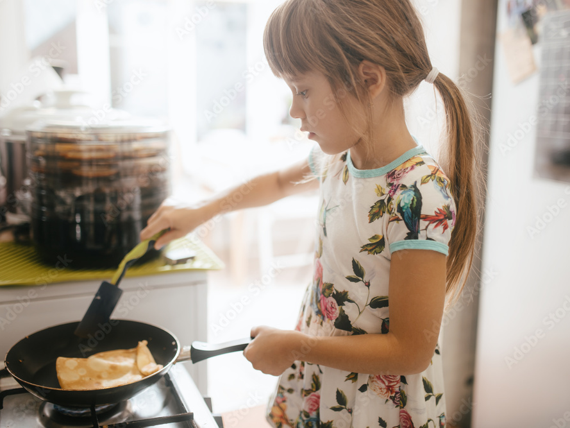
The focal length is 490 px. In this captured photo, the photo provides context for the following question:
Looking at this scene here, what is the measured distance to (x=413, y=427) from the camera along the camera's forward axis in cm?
75

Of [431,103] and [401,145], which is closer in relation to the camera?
[401,145]

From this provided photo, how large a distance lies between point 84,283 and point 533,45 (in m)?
1.08

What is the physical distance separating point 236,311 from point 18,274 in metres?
1.74

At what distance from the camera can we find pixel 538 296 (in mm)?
1149

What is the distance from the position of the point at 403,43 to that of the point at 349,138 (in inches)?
5.9

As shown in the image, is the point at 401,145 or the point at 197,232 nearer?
the point at 401,145

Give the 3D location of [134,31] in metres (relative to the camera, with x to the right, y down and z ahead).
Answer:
(-0.93, -1.12, 3.02)

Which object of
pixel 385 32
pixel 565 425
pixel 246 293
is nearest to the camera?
pixel 385 32

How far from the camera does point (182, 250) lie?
104 centimetres

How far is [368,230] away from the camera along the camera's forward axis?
731 mm

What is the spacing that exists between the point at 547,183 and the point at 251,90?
257 cm

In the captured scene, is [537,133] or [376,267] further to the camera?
[537,133]

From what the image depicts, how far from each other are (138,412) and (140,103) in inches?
108

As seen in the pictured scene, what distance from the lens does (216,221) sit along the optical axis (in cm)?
299

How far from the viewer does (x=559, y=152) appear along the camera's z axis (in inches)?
42.4

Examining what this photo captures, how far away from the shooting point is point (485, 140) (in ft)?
4.37

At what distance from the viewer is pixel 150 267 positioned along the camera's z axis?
98 cm

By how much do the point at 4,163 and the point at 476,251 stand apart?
3.98 feet

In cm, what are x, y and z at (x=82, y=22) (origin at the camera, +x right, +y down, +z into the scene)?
(-112, -106, 271)

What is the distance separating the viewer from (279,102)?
3.47 m

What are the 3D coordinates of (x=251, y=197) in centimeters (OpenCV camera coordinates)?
(-7, -3, 98)

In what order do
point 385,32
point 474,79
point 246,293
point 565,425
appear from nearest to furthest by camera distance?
1. point 385,32
2. point 565,425
3. point 474,79
4. point 246,293
